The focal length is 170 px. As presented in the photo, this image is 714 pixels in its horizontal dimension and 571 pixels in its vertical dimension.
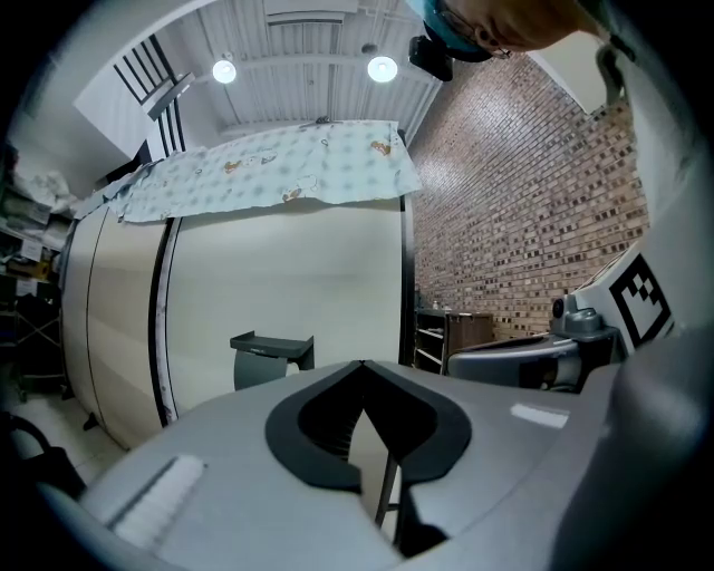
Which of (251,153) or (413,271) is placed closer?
(413,271)

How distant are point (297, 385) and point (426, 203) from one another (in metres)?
3.77

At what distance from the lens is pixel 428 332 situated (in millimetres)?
2213

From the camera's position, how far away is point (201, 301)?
44.6 centimetres

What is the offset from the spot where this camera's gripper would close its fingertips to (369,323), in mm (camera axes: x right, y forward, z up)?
(21, 301, -50)

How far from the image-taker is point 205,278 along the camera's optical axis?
455 millimetres

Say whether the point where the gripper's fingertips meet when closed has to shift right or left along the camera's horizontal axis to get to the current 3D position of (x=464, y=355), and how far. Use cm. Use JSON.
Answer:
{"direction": "right", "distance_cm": 7.5}

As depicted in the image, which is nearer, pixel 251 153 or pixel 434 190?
pixel 251 153

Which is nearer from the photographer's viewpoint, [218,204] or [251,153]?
[218,204]

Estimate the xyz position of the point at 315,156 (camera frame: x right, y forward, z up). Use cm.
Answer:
(-13.7, 45.5, 40.3)

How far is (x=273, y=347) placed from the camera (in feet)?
1.02

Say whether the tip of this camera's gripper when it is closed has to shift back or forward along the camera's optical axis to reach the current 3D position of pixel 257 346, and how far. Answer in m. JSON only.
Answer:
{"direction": "forward", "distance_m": 0.204}

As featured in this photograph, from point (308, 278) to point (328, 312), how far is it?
0.11m

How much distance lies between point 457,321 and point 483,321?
1.056ft

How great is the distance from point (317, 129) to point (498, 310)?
2.14m

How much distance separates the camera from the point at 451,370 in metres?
0.11

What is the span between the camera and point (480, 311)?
5.759 ft

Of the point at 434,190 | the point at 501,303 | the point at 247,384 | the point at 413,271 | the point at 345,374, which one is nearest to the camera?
the point at 345,374

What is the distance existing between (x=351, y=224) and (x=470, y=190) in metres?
2.46

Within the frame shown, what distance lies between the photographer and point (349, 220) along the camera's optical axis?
45.0cm

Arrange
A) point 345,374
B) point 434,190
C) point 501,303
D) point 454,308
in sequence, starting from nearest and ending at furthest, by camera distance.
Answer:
point 345,374, point 501,303, point 454,308, point 434,190

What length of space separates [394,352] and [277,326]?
31.5 cm

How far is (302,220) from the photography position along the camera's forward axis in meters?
0.46

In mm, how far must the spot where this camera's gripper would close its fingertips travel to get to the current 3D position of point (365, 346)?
313

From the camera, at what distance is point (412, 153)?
12.174 ft

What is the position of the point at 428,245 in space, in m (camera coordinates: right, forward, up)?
(1.360, 3.049, 0.709)

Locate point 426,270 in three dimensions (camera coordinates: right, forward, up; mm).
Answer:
(1312, 3076, 236)
